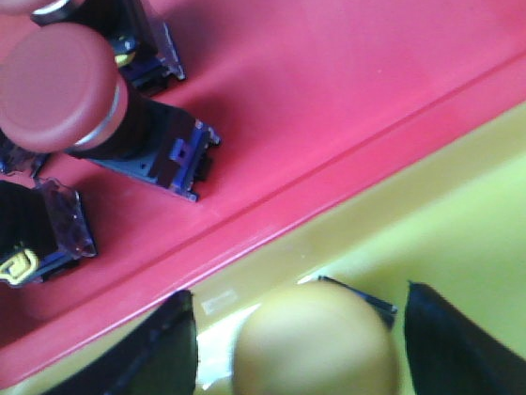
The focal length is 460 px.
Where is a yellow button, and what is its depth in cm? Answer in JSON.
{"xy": [314, 356], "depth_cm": 10.2}
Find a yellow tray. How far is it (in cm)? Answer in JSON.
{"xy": [507, 215], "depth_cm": 17.4}
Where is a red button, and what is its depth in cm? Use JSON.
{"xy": [61, 88], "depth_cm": 12.9}
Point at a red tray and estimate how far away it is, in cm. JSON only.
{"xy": [356, 85], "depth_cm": 19.6}
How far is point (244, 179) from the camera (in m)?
0.196
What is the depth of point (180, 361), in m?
0.098
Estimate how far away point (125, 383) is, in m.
0.074
